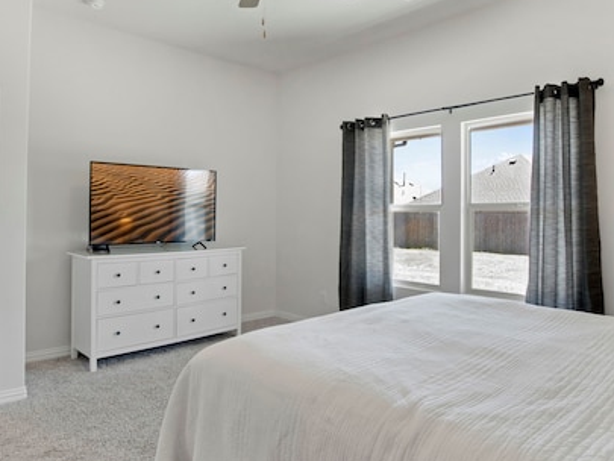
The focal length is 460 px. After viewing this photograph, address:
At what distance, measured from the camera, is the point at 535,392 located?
1379mm

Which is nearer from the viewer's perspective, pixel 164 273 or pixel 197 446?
pixel 197 446

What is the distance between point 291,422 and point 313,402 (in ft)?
0.29

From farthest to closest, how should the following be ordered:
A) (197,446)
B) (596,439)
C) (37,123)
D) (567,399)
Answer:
1. (37,123)
2. (197,446)
3. (567,399)
4. (596,439)

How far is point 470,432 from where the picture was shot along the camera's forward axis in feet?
3.65

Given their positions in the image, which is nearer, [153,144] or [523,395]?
[523,395]

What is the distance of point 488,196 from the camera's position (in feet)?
11.8

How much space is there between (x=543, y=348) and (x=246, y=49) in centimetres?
369

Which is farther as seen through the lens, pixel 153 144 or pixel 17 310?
pixel 153 144

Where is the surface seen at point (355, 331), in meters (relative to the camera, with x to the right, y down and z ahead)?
(0.20, 0.42, 1.96)

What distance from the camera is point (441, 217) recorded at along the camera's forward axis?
12.5ft

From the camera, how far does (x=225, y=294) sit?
4316 mm

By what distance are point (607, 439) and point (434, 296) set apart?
161 centimetres

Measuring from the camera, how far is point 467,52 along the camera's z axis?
3579 millimetres

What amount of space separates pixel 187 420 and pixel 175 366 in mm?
1991

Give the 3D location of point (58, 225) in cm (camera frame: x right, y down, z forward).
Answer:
(-205, -5, 377)

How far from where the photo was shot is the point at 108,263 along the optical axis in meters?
3.52

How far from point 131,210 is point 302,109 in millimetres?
2098

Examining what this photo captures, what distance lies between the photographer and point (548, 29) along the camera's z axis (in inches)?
124

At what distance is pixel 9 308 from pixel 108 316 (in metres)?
0.75

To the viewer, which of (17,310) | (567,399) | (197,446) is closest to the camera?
(567,399)

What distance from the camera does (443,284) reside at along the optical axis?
379 cm

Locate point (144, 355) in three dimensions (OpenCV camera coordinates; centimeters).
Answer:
(-133, 101, 382)
